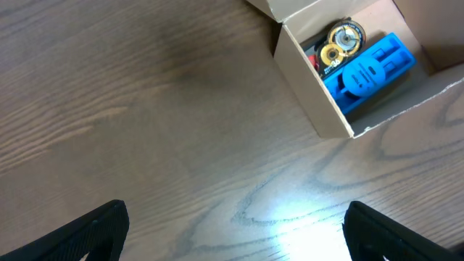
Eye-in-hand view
To bring the tool in line with the box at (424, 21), nudge it right.
Looking through the wrist camera, the vertical separation between the gripper's forward line and the box is 67 millimeters up.
Only counting the approach direction, the box is forward of the fingertip plane by 261 millimeters.
